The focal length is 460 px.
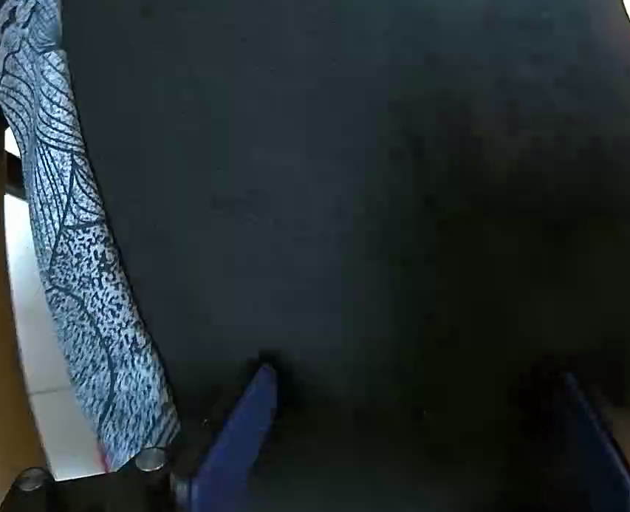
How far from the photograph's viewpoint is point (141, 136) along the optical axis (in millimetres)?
119

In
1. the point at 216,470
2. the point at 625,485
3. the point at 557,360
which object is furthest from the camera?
the point at 557,360

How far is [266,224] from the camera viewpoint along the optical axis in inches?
4.54

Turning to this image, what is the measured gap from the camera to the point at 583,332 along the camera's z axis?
10.2cm

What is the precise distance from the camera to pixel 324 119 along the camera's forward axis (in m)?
0.115

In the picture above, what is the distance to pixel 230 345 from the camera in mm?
115

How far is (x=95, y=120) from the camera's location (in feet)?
0.391

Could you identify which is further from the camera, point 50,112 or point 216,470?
point 50,112

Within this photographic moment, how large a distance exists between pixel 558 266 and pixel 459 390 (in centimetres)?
4.1

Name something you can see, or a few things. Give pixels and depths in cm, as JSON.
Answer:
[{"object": "pants", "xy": [350, 79], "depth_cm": 11.6}, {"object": "grey patterned fabric", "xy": [55, 160], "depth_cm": 11.6}]

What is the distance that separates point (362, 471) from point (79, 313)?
9.0 cm

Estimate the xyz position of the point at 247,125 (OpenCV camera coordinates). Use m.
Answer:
(-0.019, -0.034, 0.117)

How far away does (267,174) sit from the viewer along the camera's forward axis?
0.116 metres

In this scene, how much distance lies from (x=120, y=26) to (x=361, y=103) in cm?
8.1

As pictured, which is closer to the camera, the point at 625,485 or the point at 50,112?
the point at 625,485

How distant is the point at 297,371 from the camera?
0.113 metres

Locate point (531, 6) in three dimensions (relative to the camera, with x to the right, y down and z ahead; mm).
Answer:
(65, -80, 117)

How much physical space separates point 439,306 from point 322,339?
1.20 inches
